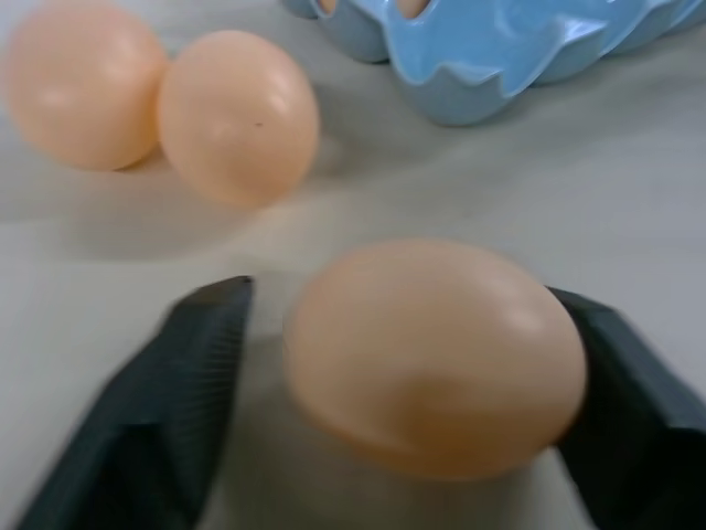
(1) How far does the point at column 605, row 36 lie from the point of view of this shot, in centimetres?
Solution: About 13.3 centimetres.
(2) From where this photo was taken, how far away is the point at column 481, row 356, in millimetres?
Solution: The camera is 64 millimetres from the point at column 481, row 356.
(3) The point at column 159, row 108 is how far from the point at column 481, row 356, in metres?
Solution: Roughly 0.090 metres.
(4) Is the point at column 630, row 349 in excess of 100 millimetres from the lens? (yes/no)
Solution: no
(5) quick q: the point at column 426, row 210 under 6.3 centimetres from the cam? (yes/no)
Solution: no
